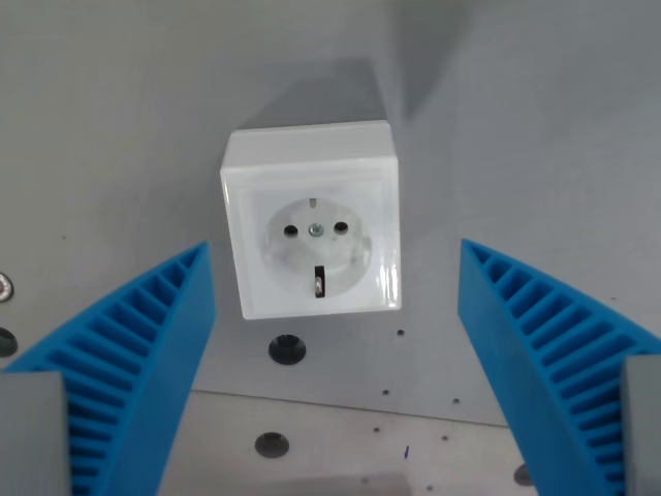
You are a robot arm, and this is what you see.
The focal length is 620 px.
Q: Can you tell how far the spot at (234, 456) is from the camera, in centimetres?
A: 33.2cm
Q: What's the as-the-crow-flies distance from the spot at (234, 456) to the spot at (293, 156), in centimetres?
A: 18.4cm
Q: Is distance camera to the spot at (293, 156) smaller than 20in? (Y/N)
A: Y
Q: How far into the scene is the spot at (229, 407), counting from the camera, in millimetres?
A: 317mm
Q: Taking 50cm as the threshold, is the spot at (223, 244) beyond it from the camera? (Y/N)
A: N
